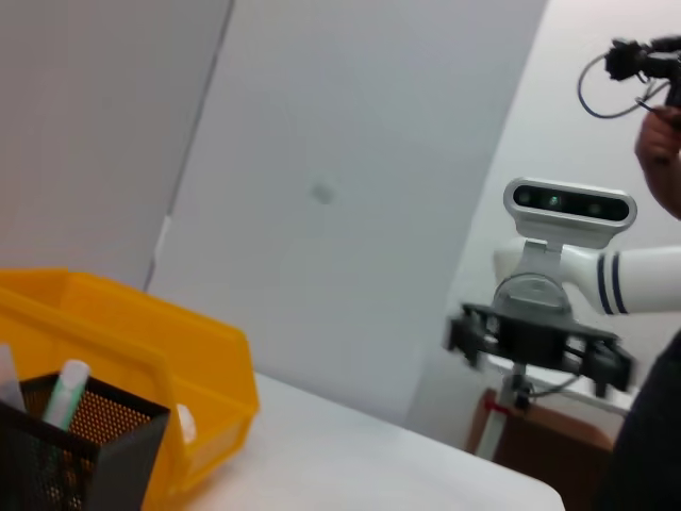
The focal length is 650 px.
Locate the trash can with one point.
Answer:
(160,352)

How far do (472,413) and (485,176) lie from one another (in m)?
2.170

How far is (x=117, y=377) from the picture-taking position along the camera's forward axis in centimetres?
45.5

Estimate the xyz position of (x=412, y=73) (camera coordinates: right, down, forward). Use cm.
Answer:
(10.4, -24.4, 85.9)

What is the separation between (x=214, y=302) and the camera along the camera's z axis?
3.059ft

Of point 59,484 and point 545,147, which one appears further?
point 545,147

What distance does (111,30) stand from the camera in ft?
2.152

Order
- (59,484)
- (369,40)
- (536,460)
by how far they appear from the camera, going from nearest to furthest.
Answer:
(59,484) < (369,40) < (536,460)

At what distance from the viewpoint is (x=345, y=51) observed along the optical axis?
876 mm

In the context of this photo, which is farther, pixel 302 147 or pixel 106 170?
pixel 302 147

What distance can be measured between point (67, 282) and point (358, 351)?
0.413 meters

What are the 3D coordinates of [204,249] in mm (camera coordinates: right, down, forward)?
(-185, -13, 932)

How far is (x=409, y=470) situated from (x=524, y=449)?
1864mm

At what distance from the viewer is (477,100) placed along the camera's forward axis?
846 mm

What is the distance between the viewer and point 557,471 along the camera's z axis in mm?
2416

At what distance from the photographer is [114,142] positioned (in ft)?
2.403

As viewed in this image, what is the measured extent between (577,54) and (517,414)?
146.5 cm

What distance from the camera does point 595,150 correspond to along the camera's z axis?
2.684 m
